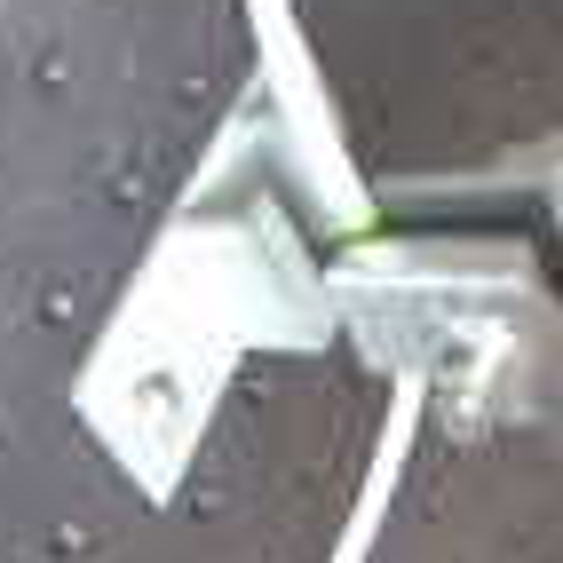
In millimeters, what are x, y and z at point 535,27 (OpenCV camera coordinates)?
(93, -68, 289)

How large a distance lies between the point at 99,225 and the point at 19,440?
36mm

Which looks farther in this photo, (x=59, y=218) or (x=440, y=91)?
(x=440, y=91)

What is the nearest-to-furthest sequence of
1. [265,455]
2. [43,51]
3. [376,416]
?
[43,51], [265,455], [376,416]

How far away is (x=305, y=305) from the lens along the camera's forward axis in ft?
0.555

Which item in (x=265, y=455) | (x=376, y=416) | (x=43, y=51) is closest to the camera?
(x=43, y=51)

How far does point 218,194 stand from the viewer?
179mm

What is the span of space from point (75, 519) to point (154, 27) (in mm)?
79

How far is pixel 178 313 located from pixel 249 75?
0.047 meters

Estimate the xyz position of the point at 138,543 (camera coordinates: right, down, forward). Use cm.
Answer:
(-3.0, 4.2, 17.1)

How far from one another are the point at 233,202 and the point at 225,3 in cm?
3.8

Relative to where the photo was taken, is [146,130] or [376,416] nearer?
[146,130]

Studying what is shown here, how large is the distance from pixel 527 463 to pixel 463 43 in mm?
112

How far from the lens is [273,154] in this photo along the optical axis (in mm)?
183

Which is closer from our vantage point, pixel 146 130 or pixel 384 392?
pixel 146 130

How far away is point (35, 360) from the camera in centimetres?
15.5

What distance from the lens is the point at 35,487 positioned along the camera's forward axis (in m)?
0.154

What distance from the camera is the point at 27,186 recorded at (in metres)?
0.153

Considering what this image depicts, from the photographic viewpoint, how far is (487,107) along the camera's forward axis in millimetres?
264

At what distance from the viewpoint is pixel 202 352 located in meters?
0.181

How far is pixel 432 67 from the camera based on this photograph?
0.243m

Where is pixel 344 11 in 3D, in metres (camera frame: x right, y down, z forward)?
(0.017, -0.053, 0.216)

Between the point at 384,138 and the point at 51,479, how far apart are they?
11.7cm
